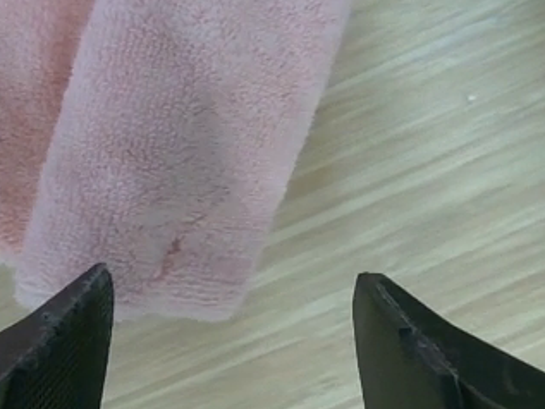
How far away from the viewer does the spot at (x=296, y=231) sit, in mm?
211
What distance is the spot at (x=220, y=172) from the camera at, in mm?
172
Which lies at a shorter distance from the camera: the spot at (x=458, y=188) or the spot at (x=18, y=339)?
spot at (x=18, y=339)
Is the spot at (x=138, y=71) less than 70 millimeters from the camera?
No.
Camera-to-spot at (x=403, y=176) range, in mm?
209
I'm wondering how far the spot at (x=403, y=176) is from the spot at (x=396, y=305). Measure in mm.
91
